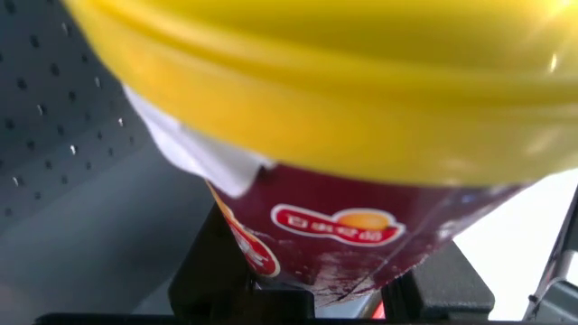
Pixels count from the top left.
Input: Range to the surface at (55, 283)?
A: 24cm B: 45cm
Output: A
